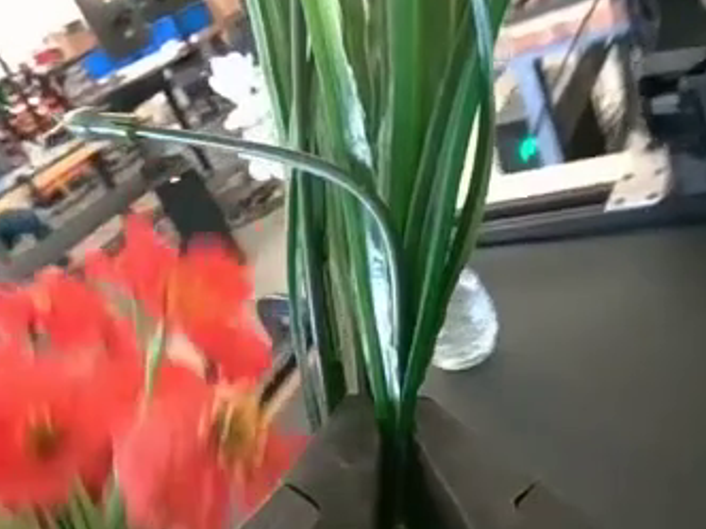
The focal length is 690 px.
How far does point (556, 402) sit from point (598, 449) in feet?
0.201

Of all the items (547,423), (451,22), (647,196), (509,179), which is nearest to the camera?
(451,22)

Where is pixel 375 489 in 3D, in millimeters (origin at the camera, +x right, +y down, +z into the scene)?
(2, 25, 74)

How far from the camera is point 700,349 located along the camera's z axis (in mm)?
509

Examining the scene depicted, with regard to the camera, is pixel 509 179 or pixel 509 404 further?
pixel 509 179

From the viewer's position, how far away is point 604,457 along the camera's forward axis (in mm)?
457

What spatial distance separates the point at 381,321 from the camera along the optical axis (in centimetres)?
10.0

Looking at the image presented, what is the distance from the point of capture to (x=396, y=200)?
99 millimetres

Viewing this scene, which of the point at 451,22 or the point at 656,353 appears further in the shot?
the point at 656,353

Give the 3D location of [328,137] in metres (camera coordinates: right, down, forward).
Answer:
(-0.004, -0.019, 0.105)

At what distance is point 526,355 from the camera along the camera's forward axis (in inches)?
23.07

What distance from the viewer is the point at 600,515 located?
0.418 m

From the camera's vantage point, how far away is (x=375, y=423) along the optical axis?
0.304 feet

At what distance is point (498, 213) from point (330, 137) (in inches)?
28.89

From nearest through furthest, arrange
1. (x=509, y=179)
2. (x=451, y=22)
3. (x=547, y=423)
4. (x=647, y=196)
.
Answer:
(x=451, y=22) → (x=547, y=423) → (x=647, y=196) → (x=509, y=179)

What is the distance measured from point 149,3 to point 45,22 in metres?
0.632

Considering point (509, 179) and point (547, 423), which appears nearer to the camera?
point (547, 423)

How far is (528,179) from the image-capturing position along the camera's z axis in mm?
865

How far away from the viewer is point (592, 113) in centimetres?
195.0

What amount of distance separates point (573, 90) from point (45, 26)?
11.082 feet

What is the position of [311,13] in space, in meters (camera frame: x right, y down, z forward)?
(-0.006, -0.036, 0.102)

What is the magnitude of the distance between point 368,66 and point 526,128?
191.4 cm

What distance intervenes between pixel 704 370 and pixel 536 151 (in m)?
1.520
